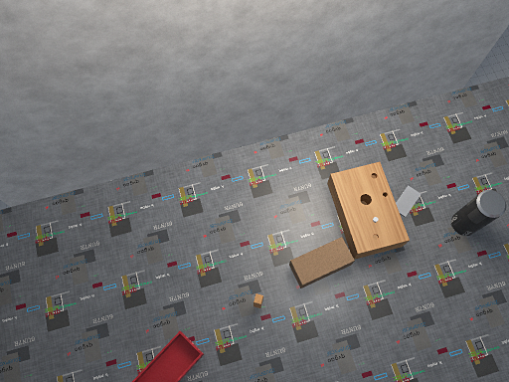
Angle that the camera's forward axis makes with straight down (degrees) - 20°
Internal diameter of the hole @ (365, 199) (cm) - 2.3 cm
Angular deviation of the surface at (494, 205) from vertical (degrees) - 90°
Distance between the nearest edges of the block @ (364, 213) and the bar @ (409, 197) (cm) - 0.7 cm
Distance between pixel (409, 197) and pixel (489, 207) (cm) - 17.6 cm
